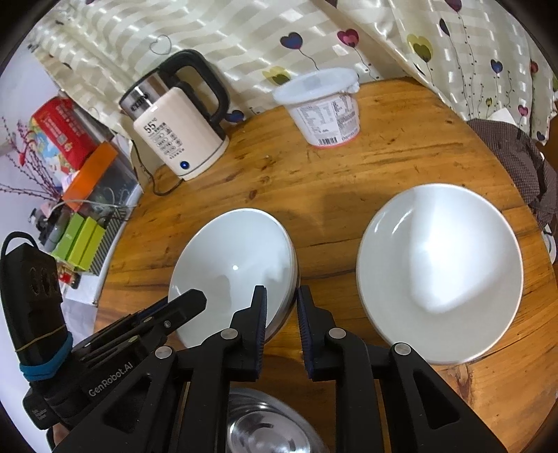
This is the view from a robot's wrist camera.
1. So how far away from us is the point at column 347, row 334 in this picture?
0.076 m
2. So how far away from us is the point at column 234, row 306 in this picture?
0.175 m
3. So how far away from us is the tub at column 324, row 108 in this picture?
0.219 m
4. So how far away from us is the point at column 357, row 116 in this picture?
0.248 m
5. So how far away from us is the point at column 218, row 230 in this picture?
0.180 m
6. So how far away from us is the point at column 341, row 233 in this picture?
0.201 m
